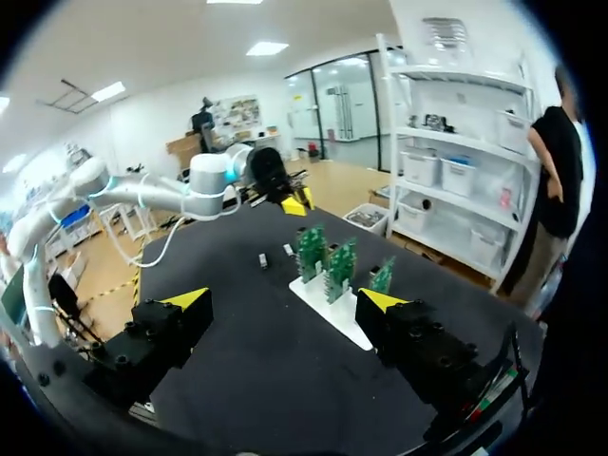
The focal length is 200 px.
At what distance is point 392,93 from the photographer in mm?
1100

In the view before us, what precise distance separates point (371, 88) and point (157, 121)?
4004mm

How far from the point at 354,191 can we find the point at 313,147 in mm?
2106

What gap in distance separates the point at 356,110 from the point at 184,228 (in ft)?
11.850

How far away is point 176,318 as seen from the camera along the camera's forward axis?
66 mm

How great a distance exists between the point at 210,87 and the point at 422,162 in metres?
4.073

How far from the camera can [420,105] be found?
4.156 feet

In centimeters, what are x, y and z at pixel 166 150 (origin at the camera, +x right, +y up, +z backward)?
(-245.1, 139.1, -325.0)

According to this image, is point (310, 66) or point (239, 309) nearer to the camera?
point (239, 309)

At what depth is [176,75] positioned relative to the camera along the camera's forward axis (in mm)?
2584

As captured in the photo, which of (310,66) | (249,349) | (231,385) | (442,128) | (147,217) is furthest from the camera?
(310,66)

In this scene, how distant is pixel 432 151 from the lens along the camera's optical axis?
115.6 cm

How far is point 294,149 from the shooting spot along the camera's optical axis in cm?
480.8

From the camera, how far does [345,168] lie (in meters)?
3.579

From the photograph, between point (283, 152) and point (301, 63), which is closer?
point (301, 63)

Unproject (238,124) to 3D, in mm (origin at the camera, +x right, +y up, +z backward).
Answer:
(-1124, 2091, -3921)

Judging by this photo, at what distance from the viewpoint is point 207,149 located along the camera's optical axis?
2.304 metres
